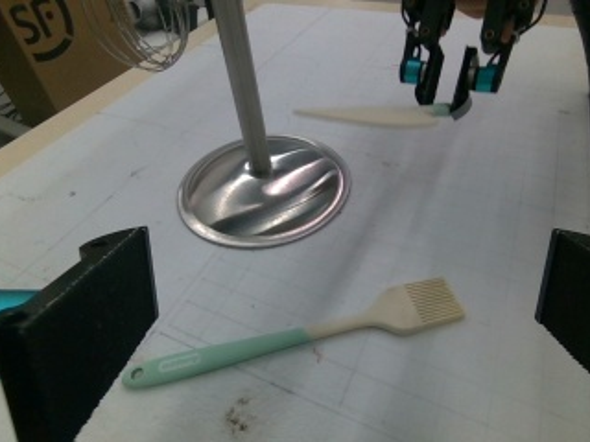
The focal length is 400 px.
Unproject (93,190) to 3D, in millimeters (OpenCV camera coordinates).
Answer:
(-181, -27, 362)

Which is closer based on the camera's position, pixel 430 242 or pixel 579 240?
pixel 579 240

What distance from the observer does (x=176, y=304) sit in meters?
0.266

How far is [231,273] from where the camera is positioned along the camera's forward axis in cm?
28.0

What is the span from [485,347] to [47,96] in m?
1.755

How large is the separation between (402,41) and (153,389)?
51.7 cm

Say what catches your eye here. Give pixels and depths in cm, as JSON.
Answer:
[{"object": "pastry brush", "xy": [303, 336], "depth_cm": 23.8}]

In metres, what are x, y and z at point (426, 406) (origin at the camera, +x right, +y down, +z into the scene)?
(0.069, 0.097, 0.206)

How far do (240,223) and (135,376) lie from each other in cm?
12.8

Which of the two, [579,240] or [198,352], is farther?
[198,352]

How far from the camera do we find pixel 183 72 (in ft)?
1.722

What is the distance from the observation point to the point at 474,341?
0.749 ft

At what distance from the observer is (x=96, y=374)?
0.074m

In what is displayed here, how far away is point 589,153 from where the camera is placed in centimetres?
33.9

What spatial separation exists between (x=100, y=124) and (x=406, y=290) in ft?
1.247

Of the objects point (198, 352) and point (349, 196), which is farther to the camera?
point (349, 196)

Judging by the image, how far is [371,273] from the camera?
10.61 inches

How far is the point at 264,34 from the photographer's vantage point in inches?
23.55
